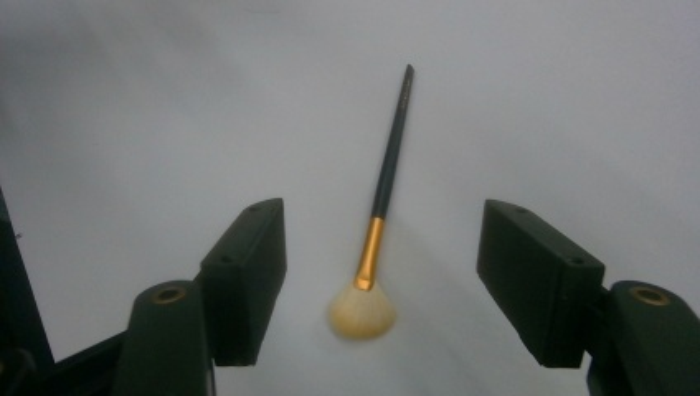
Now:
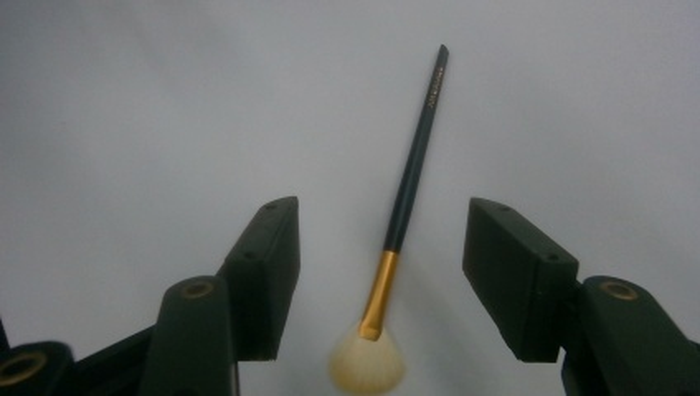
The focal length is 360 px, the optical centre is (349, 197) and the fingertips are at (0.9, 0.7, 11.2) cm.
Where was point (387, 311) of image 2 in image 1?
[378, 267]
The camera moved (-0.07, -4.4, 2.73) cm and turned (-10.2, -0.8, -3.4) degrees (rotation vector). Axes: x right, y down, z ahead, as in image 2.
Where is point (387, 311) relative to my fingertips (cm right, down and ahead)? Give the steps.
Same point in image 1: (378, 267)
Lens distortion: small
Corrected for the turn = (378, 267) rotated by (10.2, 0.8, 3.4) degrees = (380, 204)
Parallax in y = 204 - 311 = -107 px
Pixels from centre = 204 - 197 = 7 px
Depth = (focal length * move down - pixels from centre * move ahead) / parallax = (360 * (-4.4) - 7 * 2.73) / (-107) = (-1584 - 19.11) / (-107) = -1603.11 / (-107) = 15.0 cm
Right of the camera = (x - centre x) * depth / focal length = (387 - 349) * 15.0 / 360 = 1.6 cm
Down from the camera = (y - centre y) * depth / focal length = (311 - 197) * 15.0 / 360 = 4.8 cm
Offset = (right, down, depth) - fingertips = (1.6, 4.8, 15.0) - (0.9, 0.7, 11.2) = (0.7, 4.1, 3.8) cm
Would closing now pinch that exact spot? no
